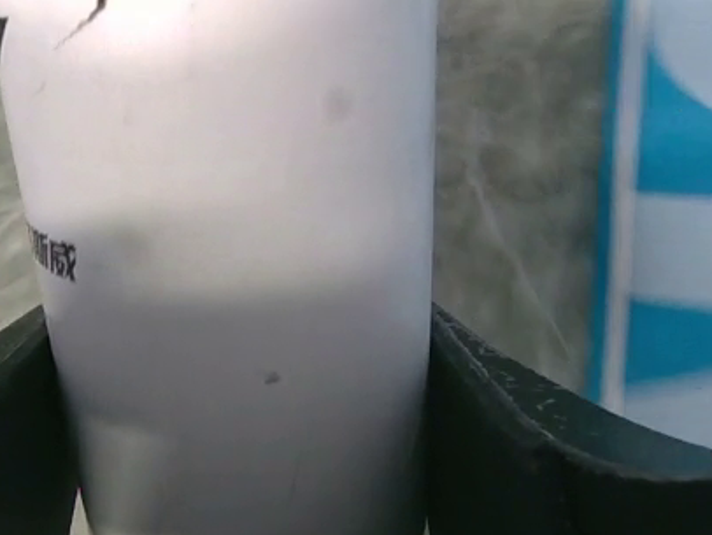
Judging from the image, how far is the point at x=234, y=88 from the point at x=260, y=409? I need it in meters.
0.041
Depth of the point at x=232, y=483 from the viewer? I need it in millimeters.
93
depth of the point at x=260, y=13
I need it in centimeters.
7.2
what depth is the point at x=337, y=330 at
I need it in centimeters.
9.0
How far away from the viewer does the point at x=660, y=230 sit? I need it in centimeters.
18.5
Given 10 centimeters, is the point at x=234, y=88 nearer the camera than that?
Yes.
